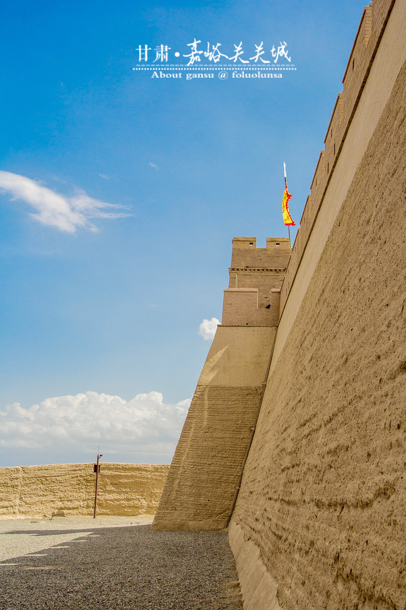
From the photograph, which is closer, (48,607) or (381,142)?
(381,142)

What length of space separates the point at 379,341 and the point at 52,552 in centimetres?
809

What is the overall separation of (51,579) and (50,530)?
8.00 m

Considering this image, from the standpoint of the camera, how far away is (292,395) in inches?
197

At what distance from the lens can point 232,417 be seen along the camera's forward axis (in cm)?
1266

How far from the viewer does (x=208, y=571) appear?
6.02m

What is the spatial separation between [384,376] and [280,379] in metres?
5.33

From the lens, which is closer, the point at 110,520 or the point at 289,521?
the point at 289,521

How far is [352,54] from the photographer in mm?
5027

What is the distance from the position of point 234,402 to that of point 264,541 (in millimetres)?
8202

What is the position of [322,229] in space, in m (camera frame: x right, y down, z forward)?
(1.54, -0.98, 5.95)

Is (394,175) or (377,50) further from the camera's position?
(377,50)

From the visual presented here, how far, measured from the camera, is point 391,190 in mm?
2709

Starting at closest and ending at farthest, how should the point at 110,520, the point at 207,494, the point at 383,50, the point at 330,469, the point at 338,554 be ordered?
1. the point at 338,554
2. the point at 330,469
3. the point at 383,50
4. the point at 207,494
5. the point at 110,520

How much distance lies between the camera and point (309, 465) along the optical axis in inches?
126

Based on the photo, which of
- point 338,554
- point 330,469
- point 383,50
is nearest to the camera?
point 338,554

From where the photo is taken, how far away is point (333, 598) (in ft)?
7.21

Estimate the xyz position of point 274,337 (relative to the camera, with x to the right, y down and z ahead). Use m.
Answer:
(2.20, 0.99, 14.15)

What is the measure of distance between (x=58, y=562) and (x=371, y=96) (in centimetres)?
751

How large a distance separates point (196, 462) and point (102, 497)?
6.87 meters

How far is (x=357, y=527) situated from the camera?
2098 mm

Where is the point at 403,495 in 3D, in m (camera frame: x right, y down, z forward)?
(0.74, 0.70, 1.70)

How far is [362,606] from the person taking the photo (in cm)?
188
